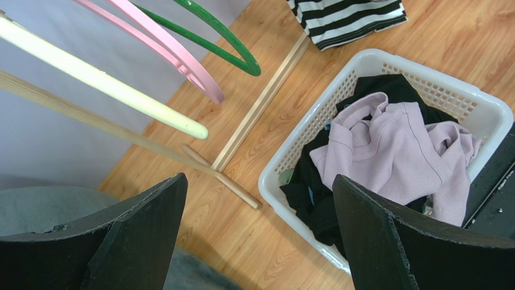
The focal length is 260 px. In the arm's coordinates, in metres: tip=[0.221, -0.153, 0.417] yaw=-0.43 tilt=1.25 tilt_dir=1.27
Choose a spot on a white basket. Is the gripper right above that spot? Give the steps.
White basket: pixel (482, 112)
Going straight down, the gripper lands at: (325, 218)
Gap right in the image ≈ 0.247 m
Gap up in the image ≈ 0.158 m
Image right, in the arm's axes = (cos(yaw), sin(yaw)) = (cos(-0.43), sin(-0.43)) = (0.909, -0.417)
Image up, in the arm's axes = (-sin(yaw), cos(yaw)) = (0.417, 0.909)
Move = gap right · image right + gap up · image up = 0.247 · (0.909, -0.417) + 0.158 · (0.417, 0.909) = (0.290, 0.041) m
Target = tip + move = (0.221, -0.153) + (0.290, 0.041) = (0.511, -0.112) m
Distance to move = √(0.290² + 0.041²) = 0.293 m
Lined up (within 0.02 m)? 0.293 ≥ 0.02, so no
